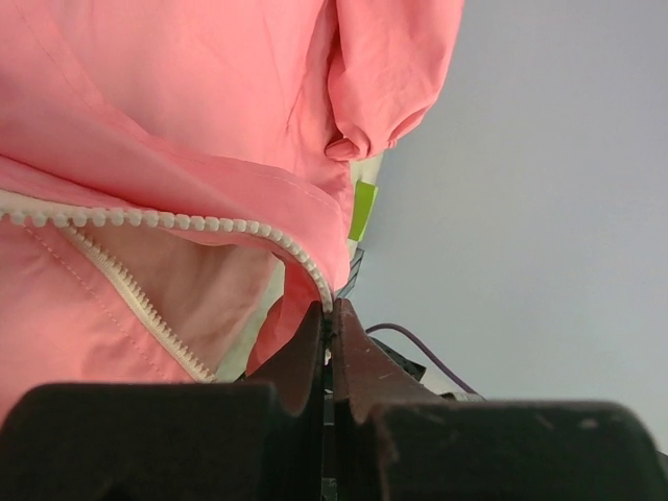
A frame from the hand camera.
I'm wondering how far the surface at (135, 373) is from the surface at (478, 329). 712 millimetres
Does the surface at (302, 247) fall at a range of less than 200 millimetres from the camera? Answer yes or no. Yes
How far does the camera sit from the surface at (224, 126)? 212 millimetres
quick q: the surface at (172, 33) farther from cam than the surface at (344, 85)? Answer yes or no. No
